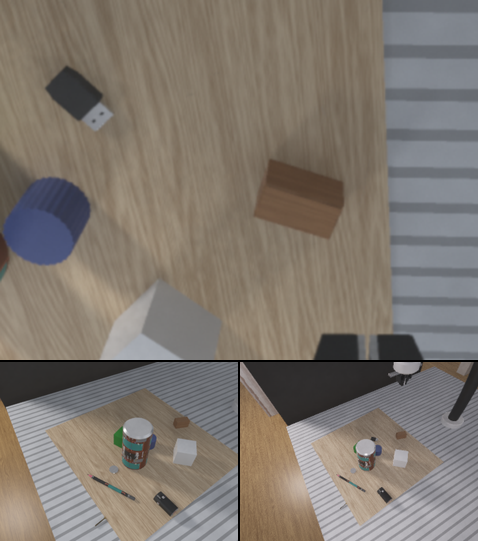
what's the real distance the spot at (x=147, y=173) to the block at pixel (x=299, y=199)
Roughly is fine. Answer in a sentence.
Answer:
The spot at (x=147, y=173) and the block at pixel (x=299, y=199) are 85 mm apart.
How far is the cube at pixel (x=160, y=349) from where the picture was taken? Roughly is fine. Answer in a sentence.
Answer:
Measured from the camera, the cube at pixel (x=160, y=349) is 382 mm away.
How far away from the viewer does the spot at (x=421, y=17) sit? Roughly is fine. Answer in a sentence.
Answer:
The estimated depth of the spot at (x=421, y=17) from the camera is 324 mm.
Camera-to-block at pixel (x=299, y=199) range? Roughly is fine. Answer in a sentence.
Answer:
The estimated depth of the block at pixel (x=299, y=199) from the camera is 347 mm.
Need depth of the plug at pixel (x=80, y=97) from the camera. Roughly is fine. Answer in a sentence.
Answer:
The scene depth at the plug at pixel (x=80, y=97) is 355 mm.
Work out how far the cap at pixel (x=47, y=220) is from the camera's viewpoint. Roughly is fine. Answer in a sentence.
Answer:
The camera sees the cap at pixel (x=47, y=220) at a depth of 366 mm.
